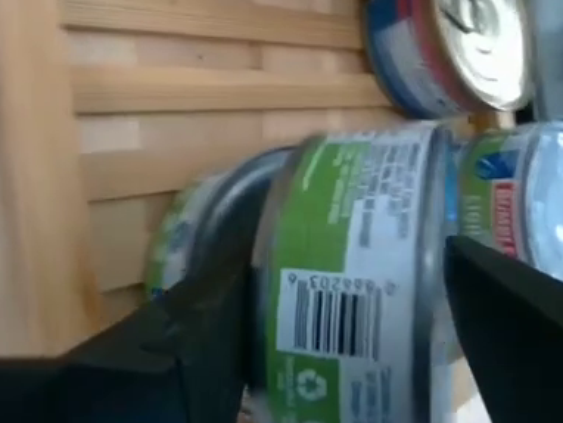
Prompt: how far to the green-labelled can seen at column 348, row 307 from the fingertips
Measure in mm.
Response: 25 mm.

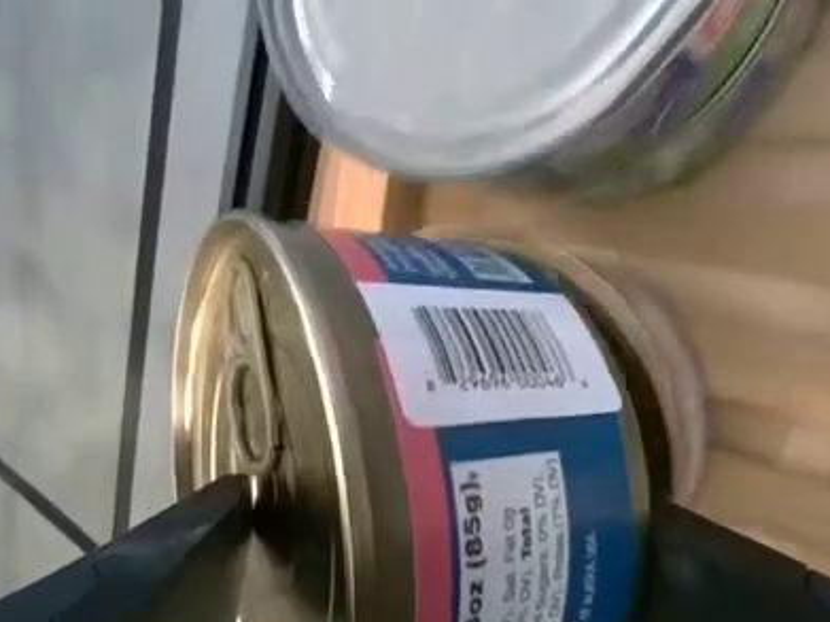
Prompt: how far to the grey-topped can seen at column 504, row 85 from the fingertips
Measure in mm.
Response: 65 mm.

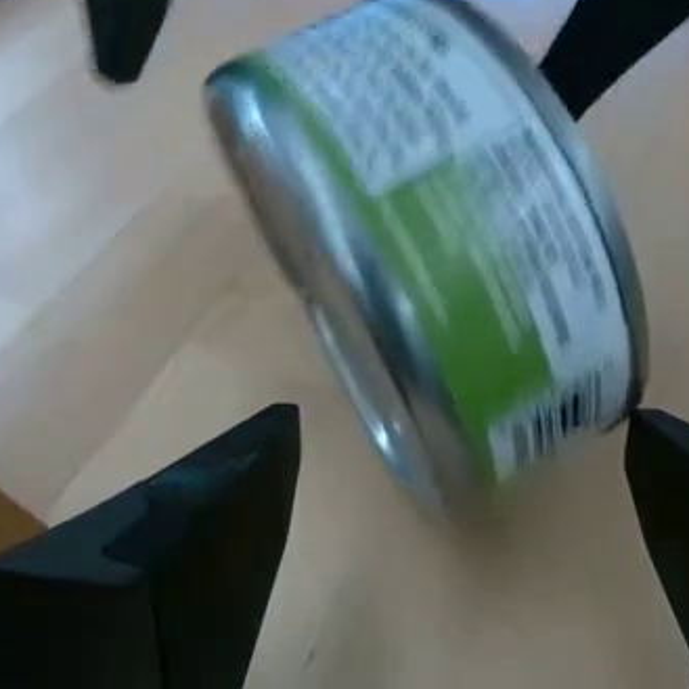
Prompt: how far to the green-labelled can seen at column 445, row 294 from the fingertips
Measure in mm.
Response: 36 mm.

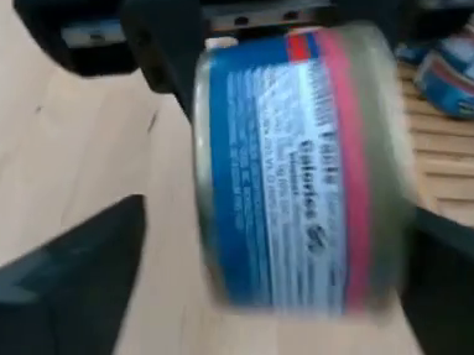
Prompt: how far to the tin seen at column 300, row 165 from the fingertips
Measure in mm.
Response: 28 mm.

